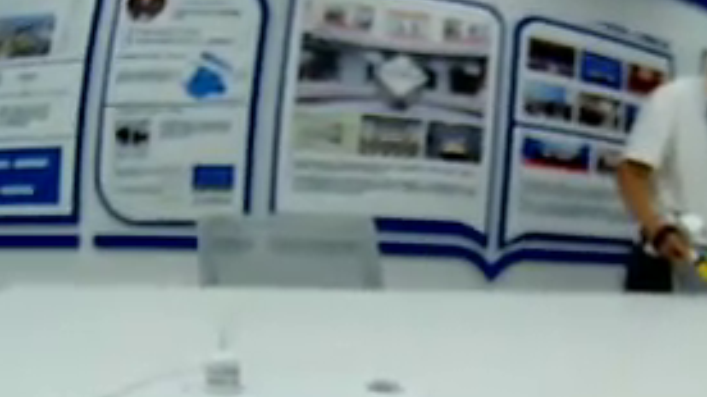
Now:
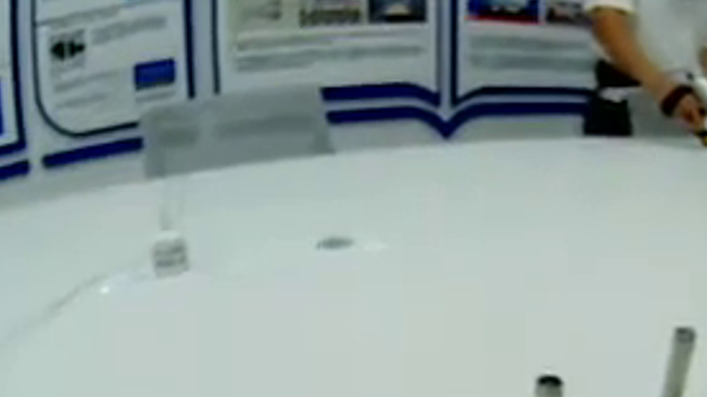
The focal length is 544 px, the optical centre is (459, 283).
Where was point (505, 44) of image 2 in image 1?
[555, 191]
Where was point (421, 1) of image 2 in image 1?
[477, 141]
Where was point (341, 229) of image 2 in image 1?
[390, 372]
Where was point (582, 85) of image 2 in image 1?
[627, 237]
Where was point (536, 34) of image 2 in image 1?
[585, 183]
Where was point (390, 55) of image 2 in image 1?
[443, 192]
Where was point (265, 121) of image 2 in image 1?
[319, 248]
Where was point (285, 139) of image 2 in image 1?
[337, 262]
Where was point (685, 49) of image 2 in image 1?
out of view
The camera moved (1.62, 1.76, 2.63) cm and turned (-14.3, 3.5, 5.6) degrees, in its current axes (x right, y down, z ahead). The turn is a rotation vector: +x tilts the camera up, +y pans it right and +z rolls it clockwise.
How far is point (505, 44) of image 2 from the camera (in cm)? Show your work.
Same point in image 1: (555, 191)
Lens distortion: too large to triangulate
Estimated depth ≈ 233.9 cm
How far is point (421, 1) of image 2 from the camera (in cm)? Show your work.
Same point in image 1: (477, 141)
Lens distortion: too large to triangulate
Estimated depth ≈ 210.6 cm
